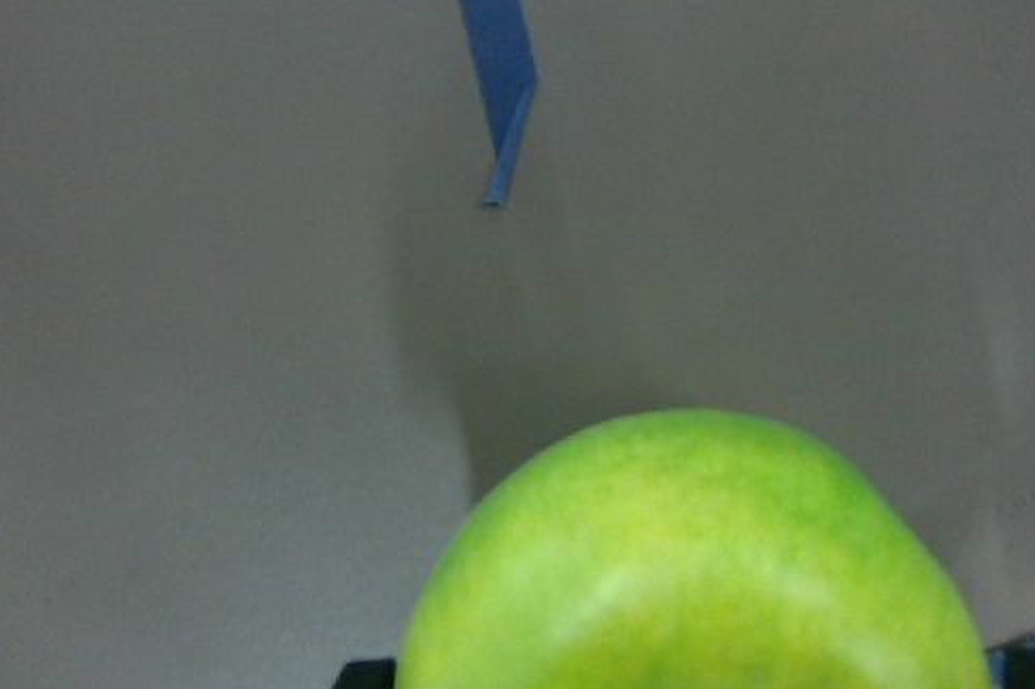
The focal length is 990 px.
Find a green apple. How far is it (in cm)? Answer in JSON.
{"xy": [683, 628], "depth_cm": 12.2}
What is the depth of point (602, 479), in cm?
13.6
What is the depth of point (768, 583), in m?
0.125
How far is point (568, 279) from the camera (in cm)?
17.0
